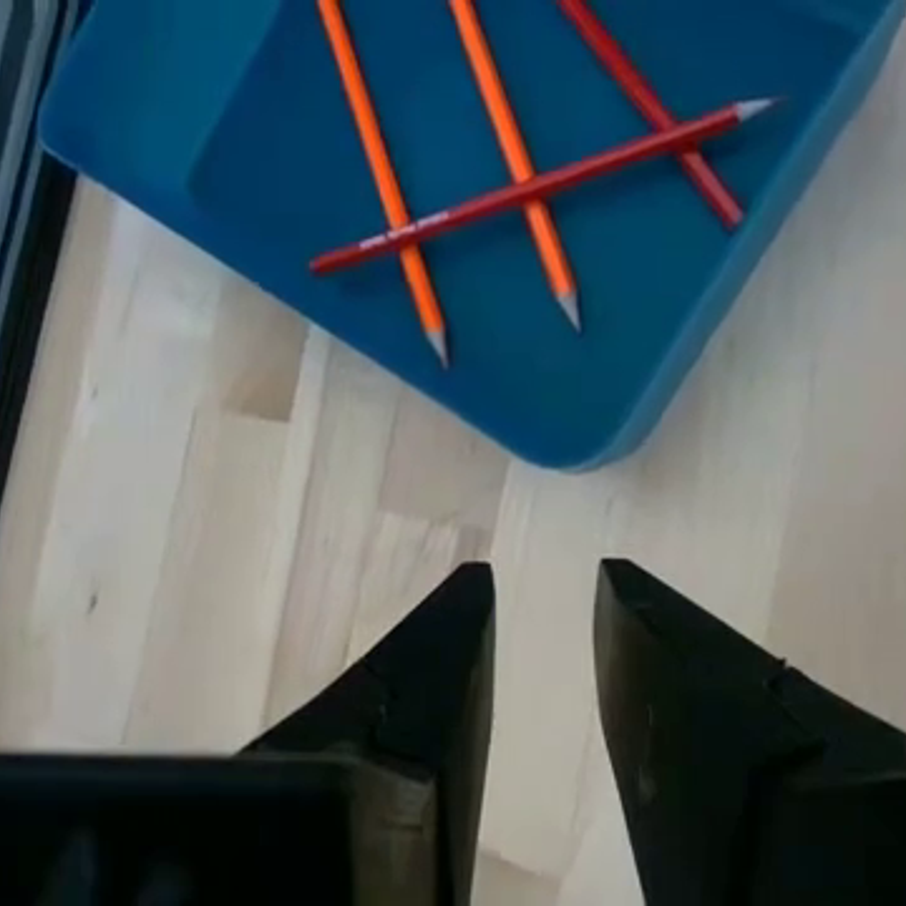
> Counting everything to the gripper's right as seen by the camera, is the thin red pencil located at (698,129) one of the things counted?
Yes.
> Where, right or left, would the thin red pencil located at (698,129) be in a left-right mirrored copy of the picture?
Left.
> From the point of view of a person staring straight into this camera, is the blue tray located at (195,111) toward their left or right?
Right.
